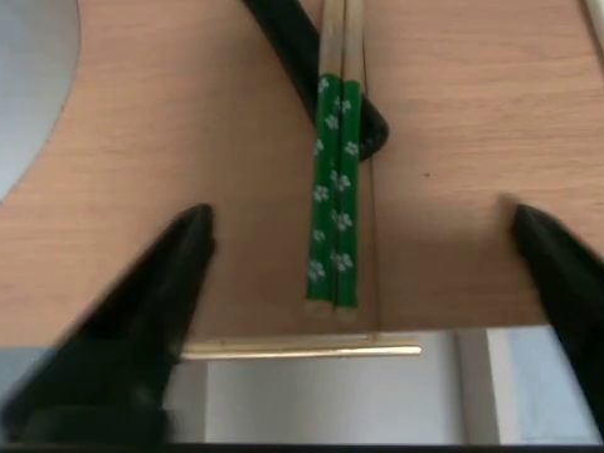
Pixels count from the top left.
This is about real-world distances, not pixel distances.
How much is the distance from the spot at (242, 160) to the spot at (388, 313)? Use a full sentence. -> As the crow flies, the spot at (242, 160) to the spot at (388, 313) is 7.4 centimetres.
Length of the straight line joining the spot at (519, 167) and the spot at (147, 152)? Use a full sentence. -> As the crow flies, the spot at (519, 167) to the spot at (147, 152) is 13.2 centimetres.
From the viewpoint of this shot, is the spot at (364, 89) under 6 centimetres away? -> no
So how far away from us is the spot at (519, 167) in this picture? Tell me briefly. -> The spot at (519, 167) sits 13.5 centimetres from the camera.
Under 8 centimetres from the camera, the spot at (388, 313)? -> no
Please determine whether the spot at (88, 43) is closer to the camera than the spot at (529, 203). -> no
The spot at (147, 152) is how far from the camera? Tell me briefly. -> The spot at (147, 152) is at a depth of 15.6 centimetres.
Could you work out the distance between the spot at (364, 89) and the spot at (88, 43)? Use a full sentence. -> distance from the spot at (364, 89) to the spot at (88, 43) is roughly 11.3 centimetres
